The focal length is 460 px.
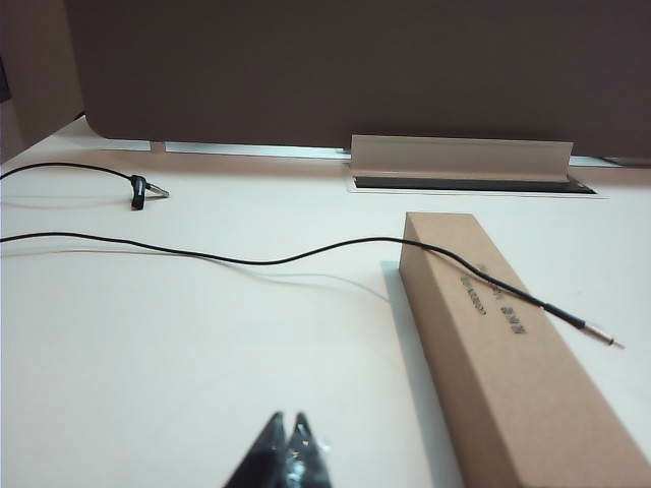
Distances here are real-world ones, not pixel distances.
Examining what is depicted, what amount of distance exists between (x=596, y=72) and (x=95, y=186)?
2.573 ft

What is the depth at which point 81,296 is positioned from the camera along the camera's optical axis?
413 millimetres

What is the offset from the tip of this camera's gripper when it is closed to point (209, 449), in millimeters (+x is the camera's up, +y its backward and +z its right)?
(-86, -187, -67)

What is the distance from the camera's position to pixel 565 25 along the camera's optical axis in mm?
706

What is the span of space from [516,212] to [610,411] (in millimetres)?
439

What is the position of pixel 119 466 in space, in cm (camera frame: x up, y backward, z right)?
(-12.8, -26.9, -12.4)

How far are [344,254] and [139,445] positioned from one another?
0.925 ft

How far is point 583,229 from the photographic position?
604mm

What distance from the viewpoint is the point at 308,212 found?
1.975 feet

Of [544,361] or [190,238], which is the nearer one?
[544,361]

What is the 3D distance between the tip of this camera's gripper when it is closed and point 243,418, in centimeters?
22.8

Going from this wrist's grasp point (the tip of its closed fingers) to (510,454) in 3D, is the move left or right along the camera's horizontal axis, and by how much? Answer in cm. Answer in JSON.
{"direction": "right", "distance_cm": 8.9}

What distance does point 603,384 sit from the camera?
1.150 ft

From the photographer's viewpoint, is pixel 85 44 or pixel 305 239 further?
pixel 85 44

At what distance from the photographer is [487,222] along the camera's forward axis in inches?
23.94

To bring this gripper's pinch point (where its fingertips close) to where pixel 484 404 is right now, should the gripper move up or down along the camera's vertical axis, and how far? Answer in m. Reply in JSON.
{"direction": "down", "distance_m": 0.045}

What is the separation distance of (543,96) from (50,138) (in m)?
0.85

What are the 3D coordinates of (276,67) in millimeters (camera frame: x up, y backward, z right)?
(278, -724, -91)

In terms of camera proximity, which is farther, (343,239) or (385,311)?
(343,239)

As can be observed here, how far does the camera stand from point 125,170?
70.2 cm

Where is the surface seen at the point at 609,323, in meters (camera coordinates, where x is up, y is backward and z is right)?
(-0.071, -0.422, 0.250)

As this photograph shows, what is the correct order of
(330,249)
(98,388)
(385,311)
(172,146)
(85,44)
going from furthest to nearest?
(172,146) > (85,44) > (330,249) > (385,311) > (98,388)

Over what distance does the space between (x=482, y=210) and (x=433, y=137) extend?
18.0 cm

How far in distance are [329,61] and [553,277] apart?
462 millimetres

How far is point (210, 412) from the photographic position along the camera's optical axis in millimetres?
306

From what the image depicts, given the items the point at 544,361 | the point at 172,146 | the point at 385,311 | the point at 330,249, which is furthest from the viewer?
the point at 172,146

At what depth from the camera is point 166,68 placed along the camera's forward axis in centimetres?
72.0
